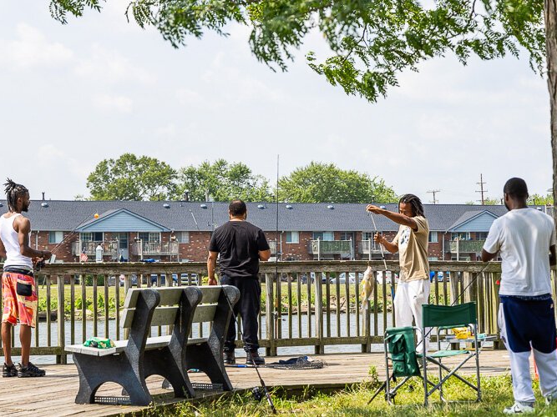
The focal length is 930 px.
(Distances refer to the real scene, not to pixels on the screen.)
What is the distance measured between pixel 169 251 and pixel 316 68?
61899 millimetres

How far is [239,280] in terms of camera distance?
28.3ft

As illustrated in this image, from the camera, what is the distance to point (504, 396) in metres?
7.03

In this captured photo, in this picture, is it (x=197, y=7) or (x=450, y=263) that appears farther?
(x=450, y=263)

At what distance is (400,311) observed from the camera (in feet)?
25.2

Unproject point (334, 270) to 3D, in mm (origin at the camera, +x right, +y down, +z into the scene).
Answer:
(612, 681, 10185)

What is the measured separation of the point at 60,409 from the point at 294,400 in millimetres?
1988

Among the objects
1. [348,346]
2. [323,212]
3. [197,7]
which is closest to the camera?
[197,7]

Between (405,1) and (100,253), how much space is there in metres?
58.4

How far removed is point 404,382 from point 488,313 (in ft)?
14.3

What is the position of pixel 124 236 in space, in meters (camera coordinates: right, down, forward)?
(-11.87, 2.15, 71.34)

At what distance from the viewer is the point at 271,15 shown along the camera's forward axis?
541 centimetres

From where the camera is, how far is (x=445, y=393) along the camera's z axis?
7.34 meters

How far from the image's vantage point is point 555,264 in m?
6.18

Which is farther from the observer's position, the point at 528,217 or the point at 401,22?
the point at 401,22

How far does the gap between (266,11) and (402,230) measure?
289cm

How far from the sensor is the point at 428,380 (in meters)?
7.54

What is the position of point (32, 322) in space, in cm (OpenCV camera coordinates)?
(-213, 99, 804)

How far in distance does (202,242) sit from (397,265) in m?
63.1

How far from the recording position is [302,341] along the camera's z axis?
10.1m

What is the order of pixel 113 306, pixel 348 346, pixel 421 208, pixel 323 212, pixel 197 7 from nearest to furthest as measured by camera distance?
pixel 197 7 → pixel 421 208 → pixel 348 346 → pixel 113 306 → pixel 323 212

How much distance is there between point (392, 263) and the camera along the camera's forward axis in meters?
10.2

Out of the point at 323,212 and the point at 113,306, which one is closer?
the point at 113,306
